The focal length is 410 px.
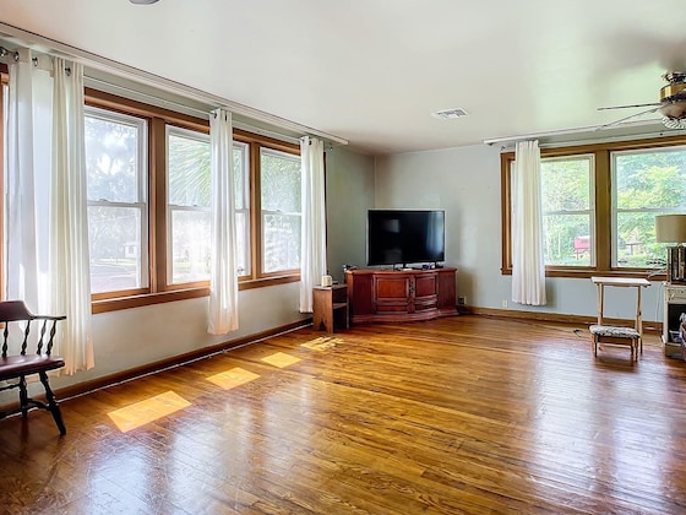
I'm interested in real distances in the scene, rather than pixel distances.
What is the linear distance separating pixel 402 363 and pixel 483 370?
742mm

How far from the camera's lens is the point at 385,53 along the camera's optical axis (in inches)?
119

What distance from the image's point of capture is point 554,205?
582 cm

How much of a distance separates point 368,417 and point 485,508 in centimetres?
106

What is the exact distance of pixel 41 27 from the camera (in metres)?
2.65

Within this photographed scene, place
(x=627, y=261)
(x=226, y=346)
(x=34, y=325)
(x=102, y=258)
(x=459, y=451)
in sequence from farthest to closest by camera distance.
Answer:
(x=627, y=261) > (x=226, y=346) > (x=102, y=258) > (x=34, y=325) > (x=459, y=451)

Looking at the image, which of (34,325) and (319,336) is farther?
(319,336)

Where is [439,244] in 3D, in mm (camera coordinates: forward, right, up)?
(6357, 1485, 203)

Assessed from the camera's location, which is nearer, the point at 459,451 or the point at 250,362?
the point at 459,451

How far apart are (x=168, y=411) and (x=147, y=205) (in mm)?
1840

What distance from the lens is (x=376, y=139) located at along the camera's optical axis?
593cm

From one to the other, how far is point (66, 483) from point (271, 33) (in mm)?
2835

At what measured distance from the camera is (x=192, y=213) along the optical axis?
4219 millimetres

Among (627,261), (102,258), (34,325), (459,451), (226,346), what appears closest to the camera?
(459,451)

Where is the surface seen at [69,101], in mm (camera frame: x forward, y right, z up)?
(3052, -2012, 1152)

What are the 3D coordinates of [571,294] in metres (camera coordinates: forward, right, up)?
(5.71, 3.17, -0.51)

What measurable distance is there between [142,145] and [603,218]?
5.60 metres

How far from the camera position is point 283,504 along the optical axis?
1933mm

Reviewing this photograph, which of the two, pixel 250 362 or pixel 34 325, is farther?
pixel 250 362

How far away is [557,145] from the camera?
5.73 m

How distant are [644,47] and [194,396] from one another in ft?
13.8

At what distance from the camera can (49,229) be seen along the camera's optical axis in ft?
9.73

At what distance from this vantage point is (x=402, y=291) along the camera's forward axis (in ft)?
19.4
